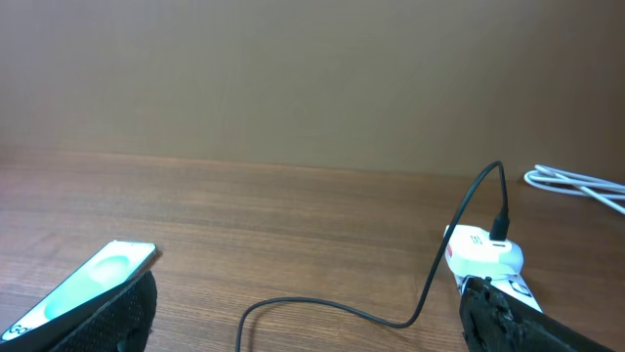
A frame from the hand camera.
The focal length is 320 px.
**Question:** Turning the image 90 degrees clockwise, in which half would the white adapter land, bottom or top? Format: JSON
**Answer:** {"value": "bottom"}

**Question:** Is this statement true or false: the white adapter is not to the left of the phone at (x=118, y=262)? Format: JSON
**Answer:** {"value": "true"}

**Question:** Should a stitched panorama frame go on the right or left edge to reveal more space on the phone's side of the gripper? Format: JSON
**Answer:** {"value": "left"}

